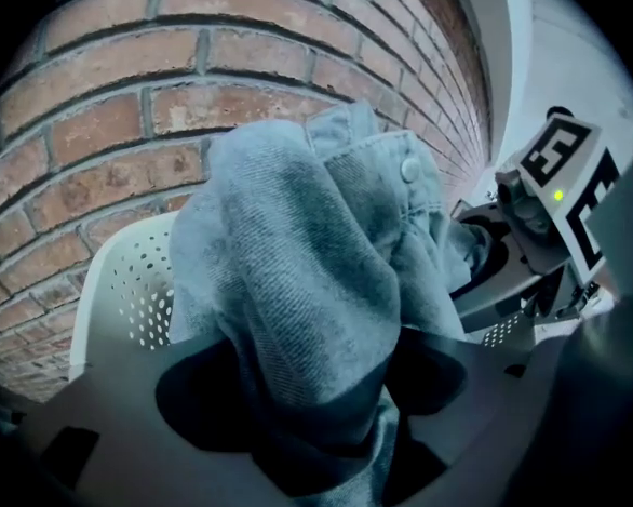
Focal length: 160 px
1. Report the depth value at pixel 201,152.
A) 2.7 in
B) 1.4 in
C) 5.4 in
C)
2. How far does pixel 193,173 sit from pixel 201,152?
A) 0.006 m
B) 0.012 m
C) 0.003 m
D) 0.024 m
D)
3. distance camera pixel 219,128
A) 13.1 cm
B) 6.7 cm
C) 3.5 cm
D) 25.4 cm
A)
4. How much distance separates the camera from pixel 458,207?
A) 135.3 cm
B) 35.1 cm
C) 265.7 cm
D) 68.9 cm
A)
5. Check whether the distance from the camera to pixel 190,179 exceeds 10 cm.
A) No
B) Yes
B)
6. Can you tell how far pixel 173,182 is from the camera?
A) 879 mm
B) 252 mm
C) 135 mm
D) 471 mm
C)
